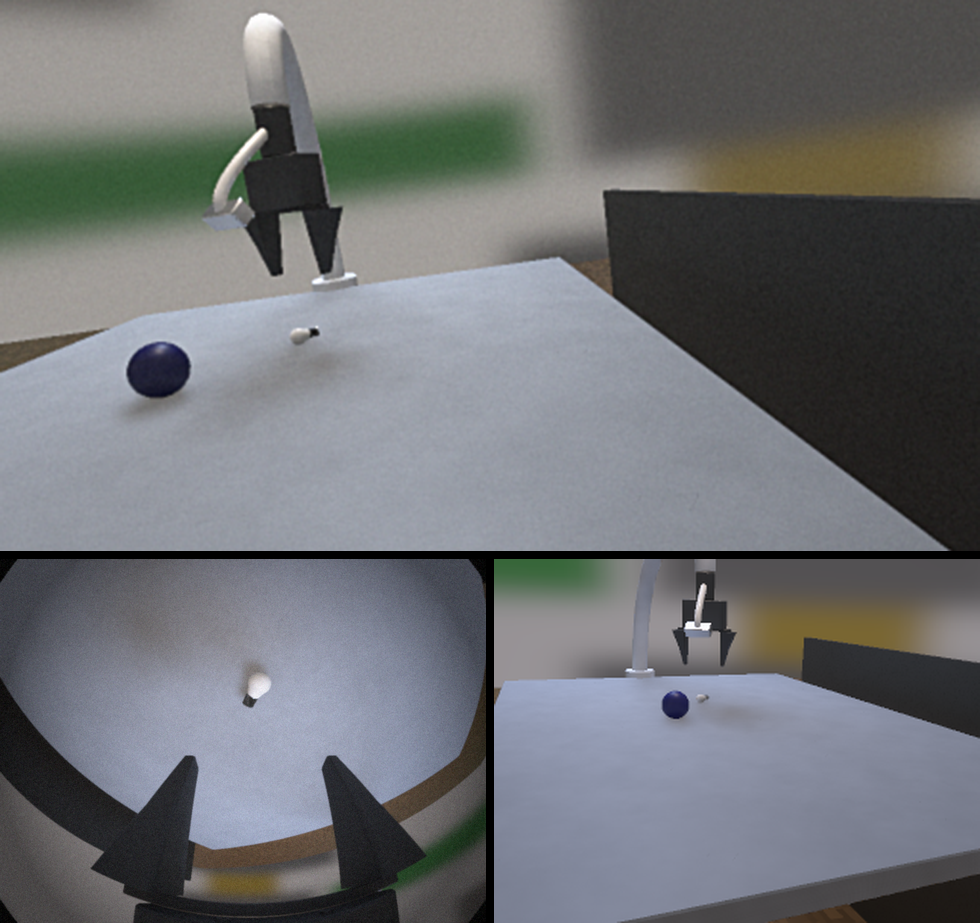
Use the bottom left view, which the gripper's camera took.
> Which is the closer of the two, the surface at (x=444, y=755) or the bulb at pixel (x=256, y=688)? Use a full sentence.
For the surface at (x=444, y=755) versus the bulb at pixel (x=256, y=688), closer to the camera is the bulb at pixel (x=256, y=688).
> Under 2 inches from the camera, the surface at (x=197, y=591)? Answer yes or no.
no
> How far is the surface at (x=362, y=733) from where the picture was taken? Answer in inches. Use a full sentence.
The picture puts the surface at (x=362, y=733) at a depth of 8.0 inches.
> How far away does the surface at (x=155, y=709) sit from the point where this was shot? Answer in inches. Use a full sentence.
The camera is separated from the surface at (x=155, y=709) by 7.3 inches.
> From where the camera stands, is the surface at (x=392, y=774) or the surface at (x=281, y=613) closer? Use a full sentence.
Between the surface at (x=392, y=774) and the surface at (x=281, y=613), the one more in the foreground is the surface at (x=281, y=613).
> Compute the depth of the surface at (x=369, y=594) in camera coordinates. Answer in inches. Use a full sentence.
The surface at (x=369, y=594) appears at a camera distance of 3.8 inches.
